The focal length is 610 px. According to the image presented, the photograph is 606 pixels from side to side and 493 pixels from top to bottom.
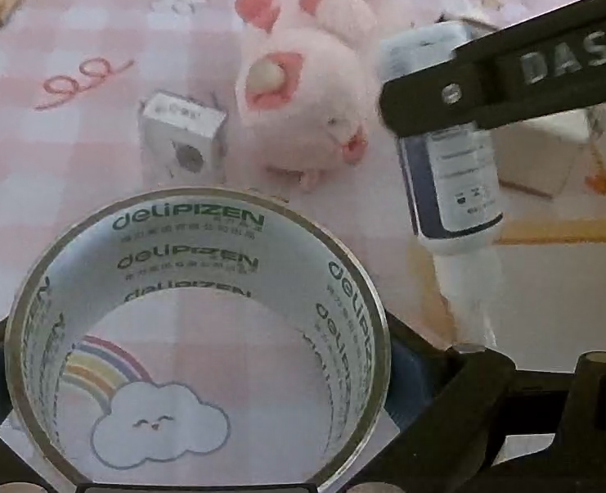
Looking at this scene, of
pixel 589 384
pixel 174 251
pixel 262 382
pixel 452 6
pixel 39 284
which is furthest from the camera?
pixel 452 6

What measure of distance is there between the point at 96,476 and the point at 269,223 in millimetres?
108

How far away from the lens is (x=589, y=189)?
1.025 ft

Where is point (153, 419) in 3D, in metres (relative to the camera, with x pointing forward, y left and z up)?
(0.198, 0.049, -0.060)

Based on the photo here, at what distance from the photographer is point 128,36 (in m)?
0.339

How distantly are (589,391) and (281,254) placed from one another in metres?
0.078

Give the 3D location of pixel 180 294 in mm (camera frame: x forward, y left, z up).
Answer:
(232, 47, -19)

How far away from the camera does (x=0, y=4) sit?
0.318m

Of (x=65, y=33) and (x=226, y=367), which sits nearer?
(x=226, y=367)

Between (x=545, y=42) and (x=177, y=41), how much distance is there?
0.285m

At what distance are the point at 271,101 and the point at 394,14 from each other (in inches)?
2.90

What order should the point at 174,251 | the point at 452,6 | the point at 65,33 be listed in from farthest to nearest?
the point at 452,6, the point at 65,33, the point at 174,251

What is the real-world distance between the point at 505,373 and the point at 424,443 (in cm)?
2.6

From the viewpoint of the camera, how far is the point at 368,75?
0.255 m

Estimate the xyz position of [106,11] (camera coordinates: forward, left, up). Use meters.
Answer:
(0.356, 0.124, 0.150)

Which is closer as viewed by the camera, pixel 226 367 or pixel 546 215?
pixel 226 367

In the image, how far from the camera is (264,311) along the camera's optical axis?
0.766ft

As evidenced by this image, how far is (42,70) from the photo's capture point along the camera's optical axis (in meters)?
0.307

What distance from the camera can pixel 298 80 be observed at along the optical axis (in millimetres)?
239

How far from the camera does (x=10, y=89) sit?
0.962ft

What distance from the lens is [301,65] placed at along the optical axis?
0.240 metres

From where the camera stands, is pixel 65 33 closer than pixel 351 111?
No

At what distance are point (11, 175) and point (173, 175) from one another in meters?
0.087
